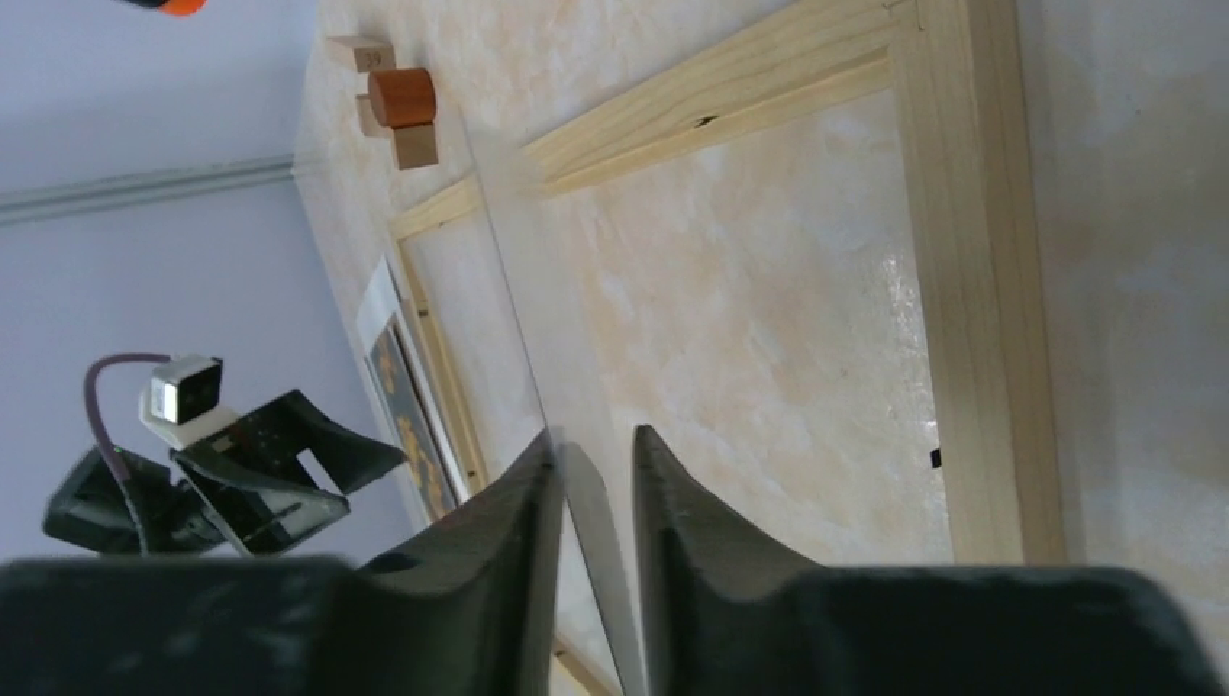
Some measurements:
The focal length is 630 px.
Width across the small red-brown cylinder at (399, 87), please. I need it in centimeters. Around 3.4cm, I'd say.
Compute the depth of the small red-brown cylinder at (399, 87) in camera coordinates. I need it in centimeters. I'd estimate 34.4cm.
